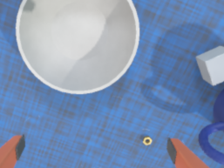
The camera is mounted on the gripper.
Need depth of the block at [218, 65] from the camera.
0.271 m
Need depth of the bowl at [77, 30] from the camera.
0.275 m
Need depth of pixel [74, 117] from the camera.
0.307 m
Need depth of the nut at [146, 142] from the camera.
0.320 m
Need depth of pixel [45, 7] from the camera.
0.256 m
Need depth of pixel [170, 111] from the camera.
0.313 m
